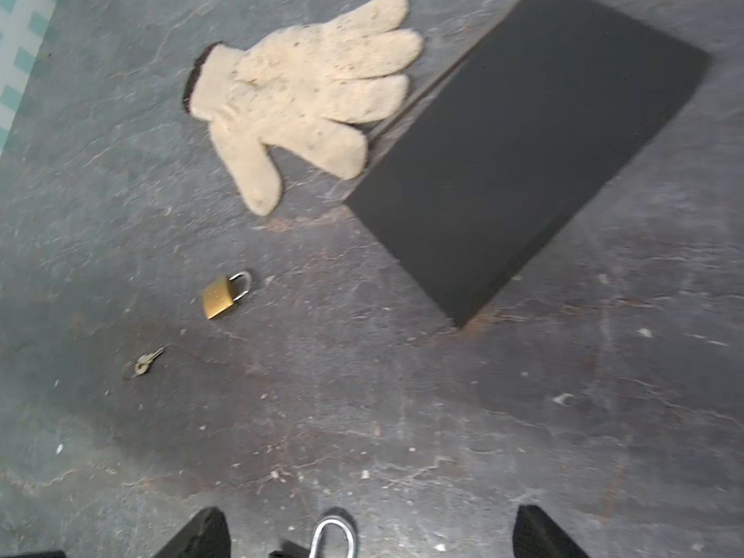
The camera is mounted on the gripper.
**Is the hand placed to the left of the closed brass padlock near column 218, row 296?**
No

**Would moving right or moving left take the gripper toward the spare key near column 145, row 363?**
Left

